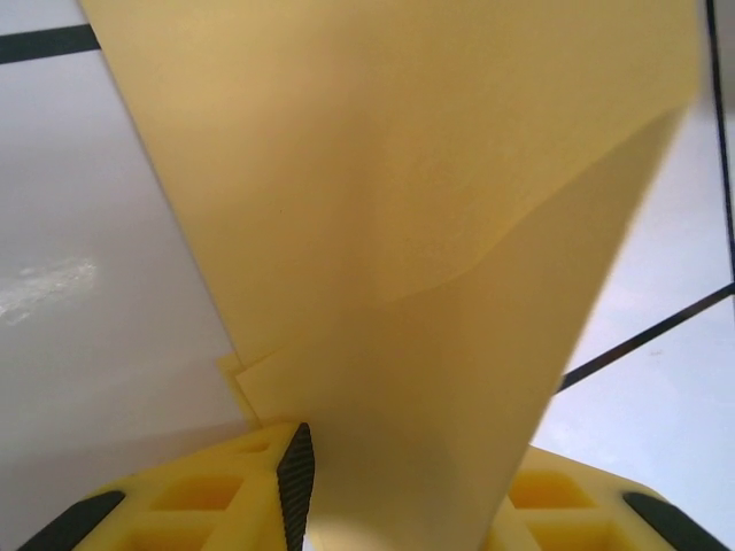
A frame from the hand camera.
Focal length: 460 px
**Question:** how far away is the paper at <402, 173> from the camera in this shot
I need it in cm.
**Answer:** The camera is 9.6 cm from the paper at <402, 173>.

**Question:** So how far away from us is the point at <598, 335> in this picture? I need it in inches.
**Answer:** Depth: 4.9 in.

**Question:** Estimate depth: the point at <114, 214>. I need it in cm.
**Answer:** The camera is 7.7 cm from the point at <114, 214>.

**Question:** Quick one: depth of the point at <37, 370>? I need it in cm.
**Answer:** It's 7.5 cm away.

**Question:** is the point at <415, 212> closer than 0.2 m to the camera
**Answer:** Yep.

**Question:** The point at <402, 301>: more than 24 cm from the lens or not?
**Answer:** Nope.

